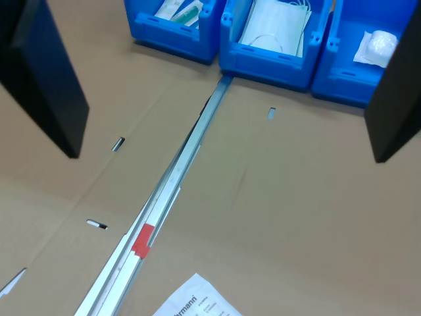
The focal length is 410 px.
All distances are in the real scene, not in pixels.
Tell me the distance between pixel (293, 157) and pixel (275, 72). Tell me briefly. 154 millimetres
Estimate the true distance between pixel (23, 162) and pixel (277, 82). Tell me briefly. Somewhere around 396 millimetres.
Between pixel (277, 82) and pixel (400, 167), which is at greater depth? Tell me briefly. Farther: pixel (277, 82)
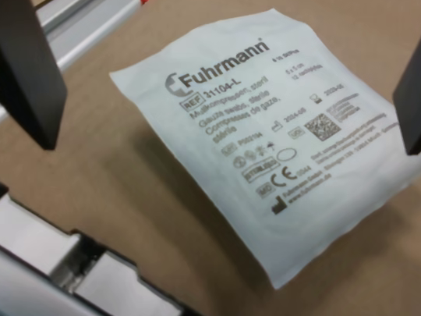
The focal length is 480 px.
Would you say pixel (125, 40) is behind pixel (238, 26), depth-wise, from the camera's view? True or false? true
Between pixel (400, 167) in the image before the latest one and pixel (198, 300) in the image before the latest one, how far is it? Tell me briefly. About 351 millimetres, straight-line.
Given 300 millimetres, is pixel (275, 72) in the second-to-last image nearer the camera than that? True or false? false
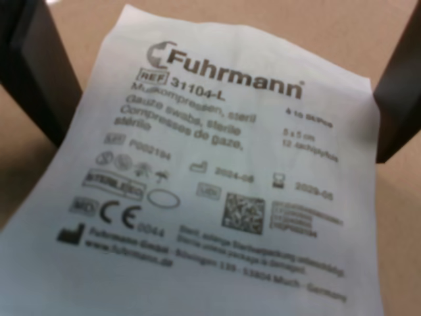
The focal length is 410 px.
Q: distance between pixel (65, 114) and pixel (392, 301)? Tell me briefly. Close to 97 millimetres.
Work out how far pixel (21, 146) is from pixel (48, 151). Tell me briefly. Best guess: 8 millimetres.
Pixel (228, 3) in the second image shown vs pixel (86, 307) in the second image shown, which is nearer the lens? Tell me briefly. Pixel (86, 307) in the second image shown, I think.
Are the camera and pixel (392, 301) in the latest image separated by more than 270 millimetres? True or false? false
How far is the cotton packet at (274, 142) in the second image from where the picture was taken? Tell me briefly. Estimated at 145 millimetres.
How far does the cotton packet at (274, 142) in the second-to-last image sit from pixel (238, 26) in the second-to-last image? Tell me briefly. Just about 52 millimetres.
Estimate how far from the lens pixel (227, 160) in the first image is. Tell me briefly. Around 563 millimetres.
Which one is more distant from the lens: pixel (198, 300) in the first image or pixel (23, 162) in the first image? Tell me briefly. I'd go with pixel (23, 162) in the first image.
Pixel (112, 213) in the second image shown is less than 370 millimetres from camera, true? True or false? true
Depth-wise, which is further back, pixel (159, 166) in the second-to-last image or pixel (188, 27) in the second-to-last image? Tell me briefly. Pixel (188, 27) in the second-to-last image.
